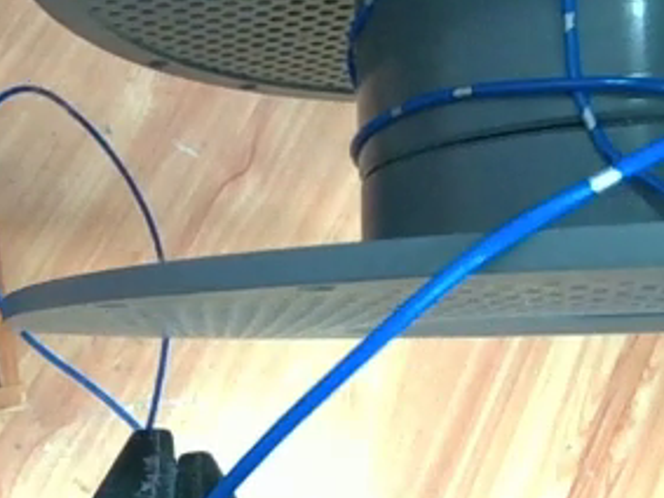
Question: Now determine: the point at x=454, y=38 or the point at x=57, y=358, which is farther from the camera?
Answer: Between the point at x=454, y=38 and the point at x=57, y=358, the one lying at greater depth is the point at x=57, y=358.

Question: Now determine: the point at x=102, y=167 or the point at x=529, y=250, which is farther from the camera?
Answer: Between the point at x=102, y=167 and the point at x=529, y=250, the one lying at greater depth is the point at x=102, y=167.

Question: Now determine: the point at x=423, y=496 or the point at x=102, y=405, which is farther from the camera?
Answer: Between the point at x=423, y=496 and the point at x=102, y=405, the one lying at greater depth is the point at x=423, y=496.

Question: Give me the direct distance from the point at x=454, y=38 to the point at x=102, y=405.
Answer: The distance from the point at x=454, y=38 to the point at x=102, y=405 is 21.5 centimeters.

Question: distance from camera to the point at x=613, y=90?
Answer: The picture puts the point at x=613, y=90 at a depth of 14.0 centimeters.

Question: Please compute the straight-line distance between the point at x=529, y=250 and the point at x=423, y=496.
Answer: The point at x=423, y=496 lies at a distance from the point at x=529, y=250 of about 30.2 centimeters.

